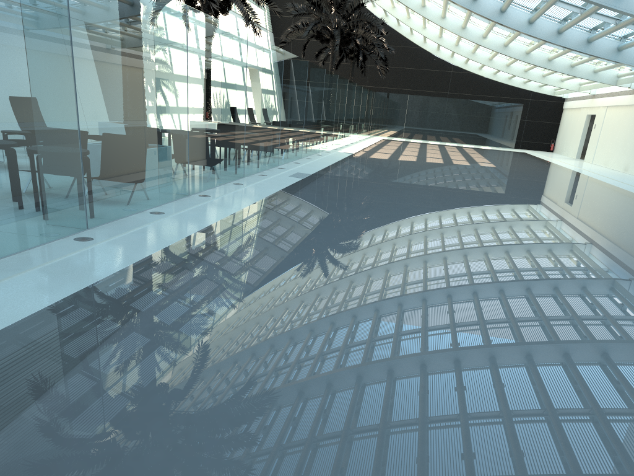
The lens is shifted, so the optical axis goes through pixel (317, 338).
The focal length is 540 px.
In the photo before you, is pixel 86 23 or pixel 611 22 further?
pixel 611 22

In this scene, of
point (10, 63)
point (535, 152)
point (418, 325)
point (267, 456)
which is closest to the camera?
point (267, 456)

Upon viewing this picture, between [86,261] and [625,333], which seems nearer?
[625,333]

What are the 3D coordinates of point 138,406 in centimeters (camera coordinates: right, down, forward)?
(-94, 36, 285)

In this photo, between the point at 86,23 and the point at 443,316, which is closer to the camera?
the point at 443,316

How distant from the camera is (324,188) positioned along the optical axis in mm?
11137

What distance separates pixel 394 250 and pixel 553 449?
4142 millimetres

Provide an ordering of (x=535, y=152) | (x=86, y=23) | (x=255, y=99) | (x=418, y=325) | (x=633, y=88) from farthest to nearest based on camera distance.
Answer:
(x=535, y=152)
(x=633, y=88)
(x=255, y=99)
(x=86, y=23)
(x=418, y=325)

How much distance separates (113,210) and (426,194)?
23.0 feet

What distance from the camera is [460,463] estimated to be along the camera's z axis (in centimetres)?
261

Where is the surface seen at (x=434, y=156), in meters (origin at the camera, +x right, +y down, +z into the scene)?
(4.98, -7.68, 22.81)

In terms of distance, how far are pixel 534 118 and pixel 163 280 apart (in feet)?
118

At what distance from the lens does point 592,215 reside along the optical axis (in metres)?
10.7

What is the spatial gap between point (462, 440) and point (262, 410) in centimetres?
106

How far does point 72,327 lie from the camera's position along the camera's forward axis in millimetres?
3709

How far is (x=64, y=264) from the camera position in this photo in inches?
194

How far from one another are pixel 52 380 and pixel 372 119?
35.6 metres

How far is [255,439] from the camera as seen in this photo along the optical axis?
2658 mm

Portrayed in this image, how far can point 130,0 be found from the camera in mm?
6248

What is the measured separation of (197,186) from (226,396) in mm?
6715

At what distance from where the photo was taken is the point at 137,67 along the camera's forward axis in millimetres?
6600

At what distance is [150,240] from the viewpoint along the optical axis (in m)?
5.99

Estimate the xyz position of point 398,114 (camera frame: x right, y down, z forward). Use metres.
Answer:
(5.24, -14.42, 34.76)
